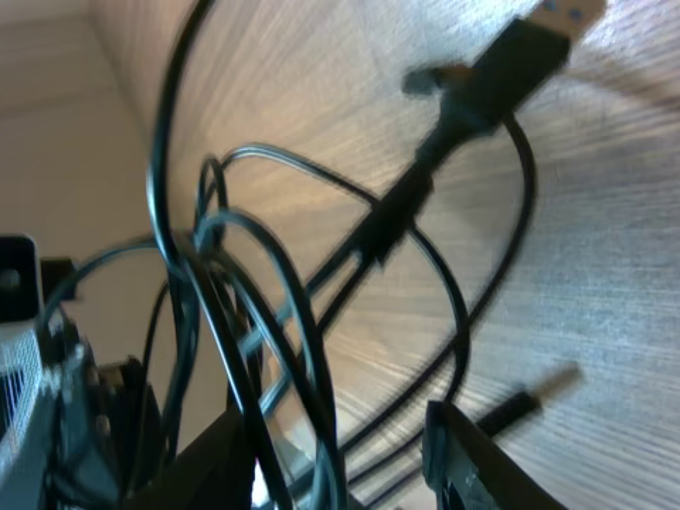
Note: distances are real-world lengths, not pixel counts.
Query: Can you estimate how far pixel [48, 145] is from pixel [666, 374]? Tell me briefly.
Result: I'd say 79.5 centimeters.
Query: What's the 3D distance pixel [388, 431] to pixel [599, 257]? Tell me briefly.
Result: Estimated: 30.1 centimeters.
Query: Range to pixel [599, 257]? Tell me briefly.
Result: Its depth is about 17.6 centimeters.
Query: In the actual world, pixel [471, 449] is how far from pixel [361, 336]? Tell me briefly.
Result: Roughly 32.2 centimeters in a straight line.
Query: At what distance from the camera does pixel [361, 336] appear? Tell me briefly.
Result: It's about 39.0 centimeters away.
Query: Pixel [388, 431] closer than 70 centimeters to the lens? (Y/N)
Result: Y
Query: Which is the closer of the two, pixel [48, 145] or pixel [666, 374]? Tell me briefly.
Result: That would be pixel [666, 374].
